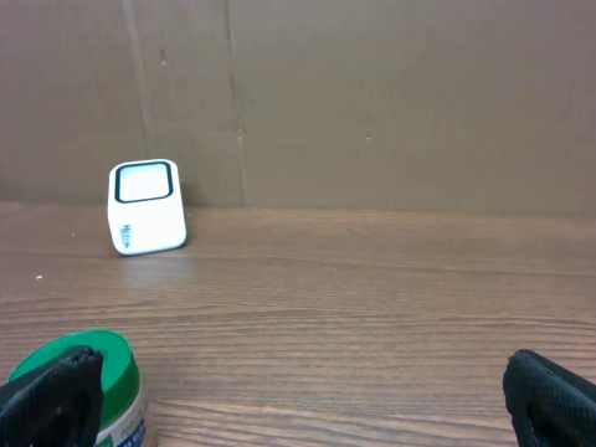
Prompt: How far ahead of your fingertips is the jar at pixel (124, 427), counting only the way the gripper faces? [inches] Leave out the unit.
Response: 3.5

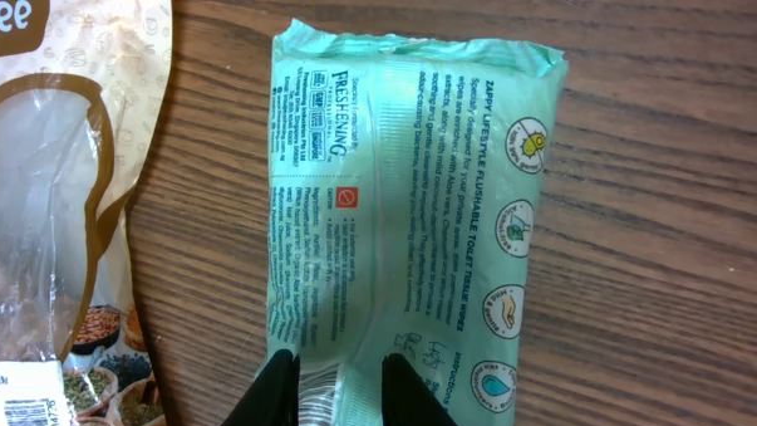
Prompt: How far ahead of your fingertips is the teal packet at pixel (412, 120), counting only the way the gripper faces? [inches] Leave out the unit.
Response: 0.9

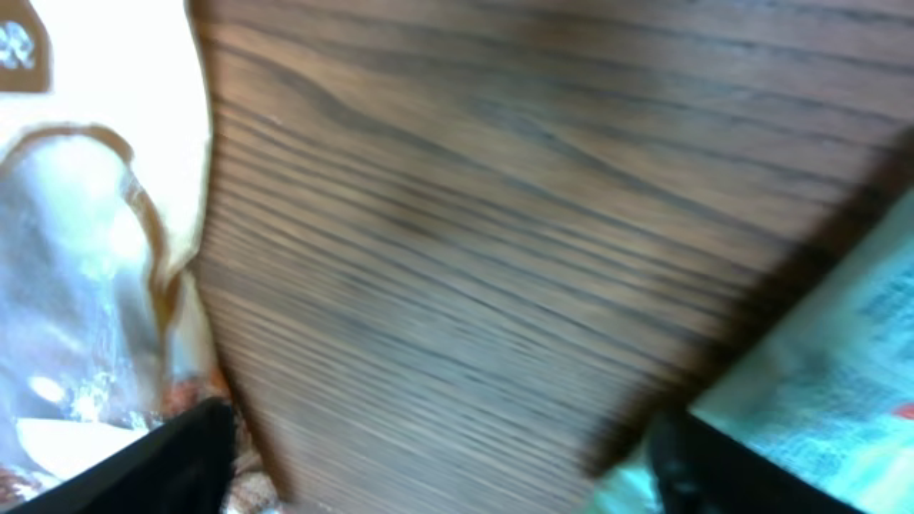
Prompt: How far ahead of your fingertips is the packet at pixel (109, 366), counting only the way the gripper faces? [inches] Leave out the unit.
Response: 1.7

